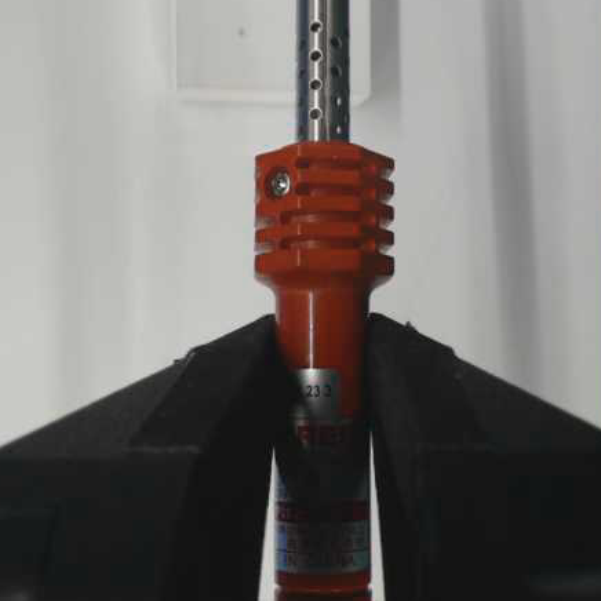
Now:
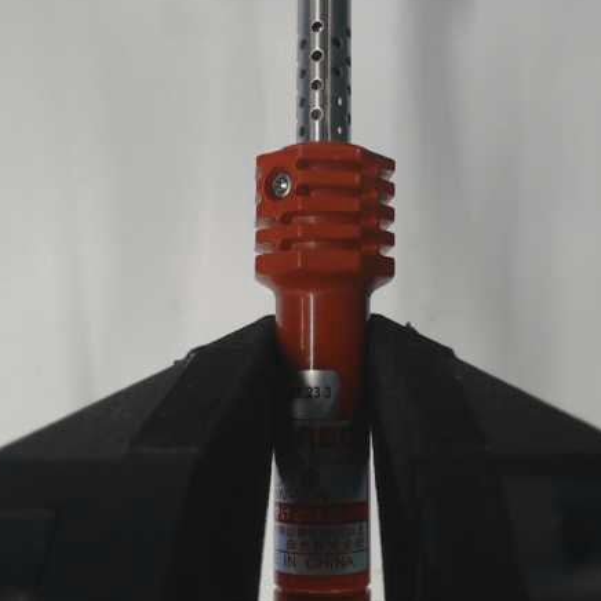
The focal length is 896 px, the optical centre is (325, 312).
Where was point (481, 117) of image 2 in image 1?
[413, 205]
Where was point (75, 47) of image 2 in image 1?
[89, 153]
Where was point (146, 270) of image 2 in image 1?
[144, 332]
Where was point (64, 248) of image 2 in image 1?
[75, 314]
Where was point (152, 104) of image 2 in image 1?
[149, 196]
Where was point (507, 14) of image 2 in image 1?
[428, 125]
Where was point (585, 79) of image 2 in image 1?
[494, 174]
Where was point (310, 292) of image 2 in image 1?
moved
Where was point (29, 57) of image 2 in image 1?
[53, 161]
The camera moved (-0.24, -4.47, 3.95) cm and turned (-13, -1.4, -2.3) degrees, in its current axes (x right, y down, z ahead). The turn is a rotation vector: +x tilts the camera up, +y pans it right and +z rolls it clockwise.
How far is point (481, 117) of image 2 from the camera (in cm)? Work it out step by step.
Same point in image 1: (413, 205)
Lens distortion: small
With the camera's turn undone = (413, 205) rotated by (13, 1.4, 2.3) degrees = (449, -7)
Disparity in y = -7 − 117 = -124 px
Pixels from centre = -7 − 312 = -319 px
Depth = (focal length × move down − pixels from centre × move ahead) / disparity = (896 × (-4.47) − (-319) × 3.95) / (-124) = (-4005.12 − (-1260.05)) / (-124) = -2745.07 / (-124) = 22.1 cm
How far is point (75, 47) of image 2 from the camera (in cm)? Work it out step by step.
Same point in image 1: (89, 153)
Lens distortion: small
With the camera's turn undone = (89, 153) rotated by (13, 1.4, 2.3) degrees = (108, -78)
Disparity in y = -78 − 47 = -125 px
Pixels from centre = -78 − 312 = -390 px
Depth = (focal length × move down − pixels from centre × move ahead) / disparity = (896 × (-4.47) − (-390) × 3.95) / (-125) = (-4005.12 − (-1540.5)) / (-125) = -2464.62 / (-125) = 19.7 cm
